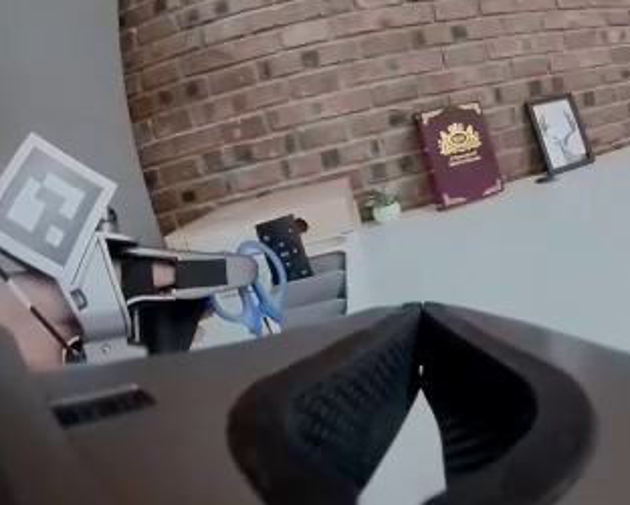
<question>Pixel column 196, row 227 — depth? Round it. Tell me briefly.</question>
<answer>Looks like 0.59 m.</answer>
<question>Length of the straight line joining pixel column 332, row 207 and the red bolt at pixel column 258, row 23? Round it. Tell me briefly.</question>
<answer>No red bolt in view, so I can't say.</answer>
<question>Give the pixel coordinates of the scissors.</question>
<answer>column 243, row 293</answer>
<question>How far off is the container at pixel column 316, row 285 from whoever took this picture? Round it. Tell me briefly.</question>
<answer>Depth: 0.33 m.</answer>
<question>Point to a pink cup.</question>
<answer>I can't answer that: there isn't a pink cup in the photo.</answer>
